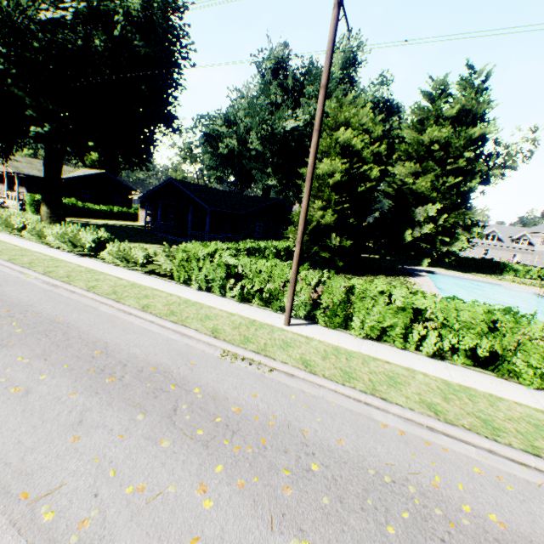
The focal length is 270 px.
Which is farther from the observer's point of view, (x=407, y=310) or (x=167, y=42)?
(x=167, y=42)

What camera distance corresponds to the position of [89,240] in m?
14.3

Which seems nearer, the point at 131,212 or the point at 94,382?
the point at 94,382

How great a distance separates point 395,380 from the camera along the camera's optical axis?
6305mm

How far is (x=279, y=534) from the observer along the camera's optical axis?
2975 mm

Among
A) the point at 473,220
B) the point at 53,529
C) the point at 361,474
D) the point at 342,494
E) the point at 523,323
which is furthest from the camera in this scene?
the point at 473,220

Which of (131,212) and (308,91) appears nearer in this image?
(308,91)

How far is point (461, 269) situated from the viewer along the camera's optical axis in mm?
39094

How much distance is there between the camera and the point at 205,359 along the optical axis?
6277 millimetres

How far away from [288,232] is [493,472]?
17737mm

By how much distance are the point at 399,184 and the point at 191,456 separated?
4009 centimetres

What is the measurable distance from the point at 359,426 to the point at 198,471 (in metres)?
2.82

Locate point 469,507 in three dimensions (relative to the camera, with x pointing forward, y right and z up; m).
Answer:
(3.61, 2.62, -3.12)

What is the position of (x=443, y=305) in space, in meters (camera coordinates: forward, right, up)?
(7.55, 4.75, -0.93)

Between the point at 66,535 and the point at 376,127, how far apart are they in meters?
36.6

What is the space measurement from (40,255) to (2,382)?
11042 millimetres

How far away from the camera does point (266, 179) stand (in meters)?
39.0

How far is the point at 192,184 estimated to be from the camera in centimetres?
2762

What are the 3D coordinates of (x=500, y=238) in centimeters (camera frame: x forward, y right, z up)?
(5644, 4735, 697)

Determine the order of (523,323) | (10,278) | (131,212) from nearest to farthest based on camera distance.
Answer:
(523,323) → (10,278) → (131,212)

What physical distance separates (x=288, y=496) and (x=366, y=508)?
0.98m

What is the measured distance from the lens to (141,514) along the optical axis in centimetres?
297

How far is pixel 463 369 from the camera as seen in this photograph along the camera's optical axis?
738cm
